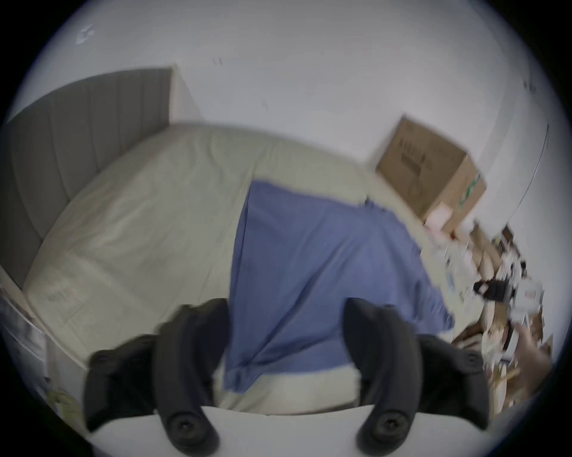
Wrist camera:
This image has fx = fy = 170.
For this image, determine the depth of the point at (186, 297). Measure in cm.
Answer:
22.3 cm
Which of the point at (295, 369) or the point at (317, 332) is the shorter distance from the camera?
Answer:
the point at (295, 369)
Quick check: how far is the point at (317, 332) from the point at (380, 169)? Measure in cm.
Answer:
128.2 cm
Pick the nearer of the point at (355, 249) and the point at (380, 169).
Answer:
the point at (355, 249)
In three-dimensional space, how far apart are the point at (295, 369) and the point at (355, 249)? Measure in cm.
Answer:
32.2 cm
